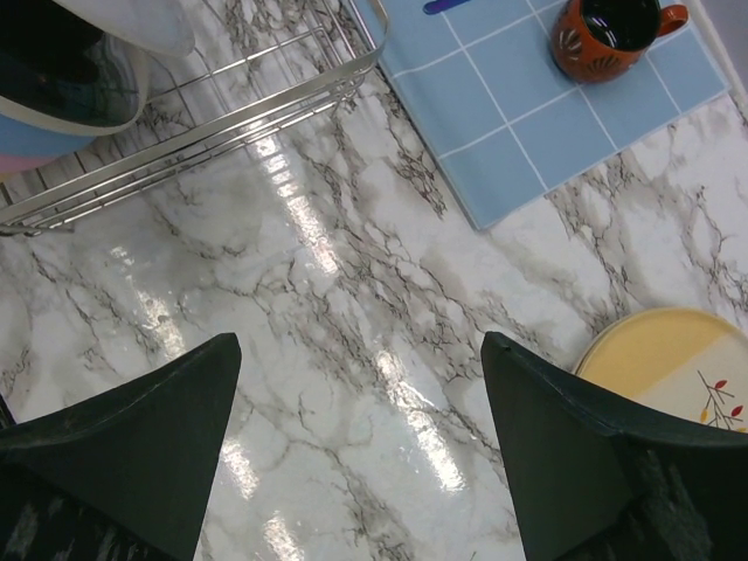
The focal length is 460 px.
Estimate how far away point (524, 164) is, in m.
0.419
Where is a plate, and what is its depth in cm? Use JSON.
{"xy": [676, 361], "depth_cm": 40.9}
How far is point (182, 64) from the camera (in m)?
0.391
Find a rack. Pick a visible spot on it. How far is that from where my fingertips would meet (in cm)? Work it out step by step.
Where the fingertips would meet: at (358, 343), depth ≈ 14.9 cm
Rack: at (320, 28), depth ≈ 40.7 cm
Ahead = object depth - fingertip depth = 40.7 - 14.9 = 25.8 cm
Right of the fingertips ≈ -4.4 cm
Down from the fingertips ≈ -24.7 cm
Distance = √(ahead² + right² + down²) = √(25.8² + (-4.4)² + (-24.7)²) = 36.0 cm
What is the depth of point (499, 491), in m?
0.389
